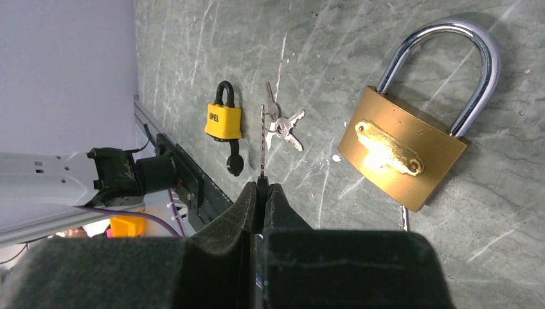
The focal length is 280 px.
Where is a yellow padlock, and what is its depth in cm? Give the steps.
Location: (403, 149)
Opposite edges: (384, 73), (464, 132)
Apparent span = √((464 − 384)² + (132 − 73)²) = 99 px
True span ≈ 5.5 cm
Depth = focal length × true span / apparent span = 280 × 5.5 / 99 = 15.6 cm
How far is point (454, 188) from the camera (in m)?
0.158
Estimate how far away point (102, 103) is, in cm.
64.8
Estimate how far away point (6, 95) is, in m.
0.537
